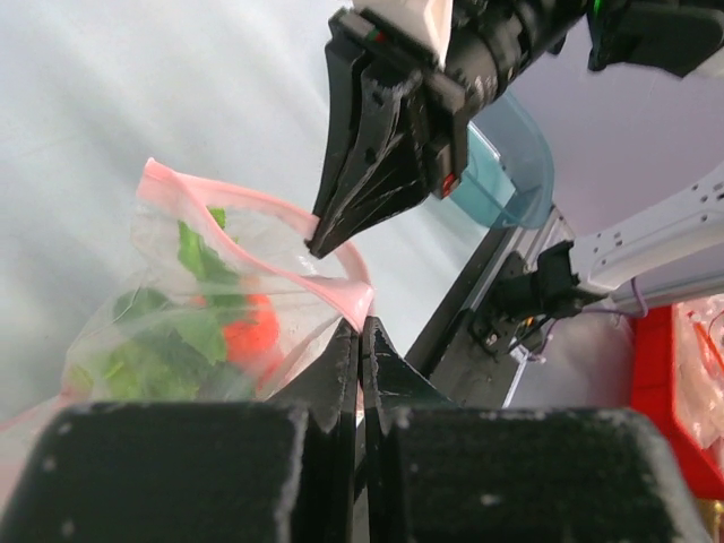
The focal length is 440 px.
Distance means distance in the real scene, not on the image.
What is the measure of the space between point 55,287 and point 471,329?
0.462 m

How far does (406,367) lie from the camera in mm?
101

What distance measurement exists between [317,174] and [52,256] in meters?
0.282

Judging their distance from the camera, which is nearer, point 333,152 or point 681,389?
point 333,152

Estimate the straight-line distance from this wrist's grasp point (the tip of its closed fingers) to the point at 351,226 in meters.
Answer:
0.139

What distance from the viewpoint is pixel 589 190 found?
32.11 inches

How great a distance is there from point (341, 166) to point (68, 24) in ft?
1.100

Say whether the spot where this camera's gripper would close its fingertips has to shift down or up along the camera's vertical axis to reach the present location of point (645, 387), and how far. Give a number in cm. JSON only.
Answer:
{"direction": "down", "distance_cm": 18.2}

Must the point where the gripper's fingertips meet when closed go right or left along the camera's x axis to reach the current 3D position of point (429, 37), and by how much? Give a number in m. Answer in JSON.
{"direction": "right", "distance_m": 0.031}

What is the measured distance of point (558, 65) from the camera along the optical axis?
2.366ft

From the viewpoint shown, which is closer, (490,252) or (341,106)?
(341,106)

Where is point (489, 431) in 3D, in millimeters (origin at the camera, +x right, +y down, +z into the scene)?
(9, 12, 33)

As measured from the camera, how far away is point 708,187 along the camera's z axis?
419 mm

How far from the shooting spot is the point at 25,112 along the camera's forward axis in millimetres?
353

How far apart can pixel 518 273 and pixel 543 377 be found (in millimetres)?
164

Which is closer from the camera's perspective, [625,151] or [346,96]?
[346,96]

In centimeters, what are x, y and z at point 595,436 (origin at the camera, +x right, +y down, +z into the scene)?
(1.7, 1.2, 3.3)

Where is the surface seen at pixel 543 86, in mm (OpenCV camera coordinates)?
(304, -323, 751)

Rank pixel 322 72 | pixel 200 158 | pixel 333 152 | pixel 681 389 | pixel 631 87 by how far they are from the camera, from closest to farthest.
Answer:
pixel 333 152, pixel 200 158, pixel 322 72, pixel 631 87, pixel 681 389

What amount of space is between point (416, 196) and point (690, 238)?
0.325m

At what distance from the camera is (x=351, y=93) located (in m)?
0.226

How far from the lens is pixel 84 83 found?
0.389 m

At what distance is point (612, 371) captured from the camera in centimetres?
80.7

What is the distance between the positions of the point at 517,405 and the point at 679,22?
506 mm

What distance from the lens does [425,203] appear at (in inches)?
24.77

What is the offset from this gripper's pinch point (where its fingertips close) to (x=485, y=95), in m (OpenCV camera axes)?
(0.067, -0.115, 0.089)

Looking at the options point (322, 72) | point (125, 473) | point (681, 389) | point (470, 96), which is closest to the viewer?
point (125, 473)
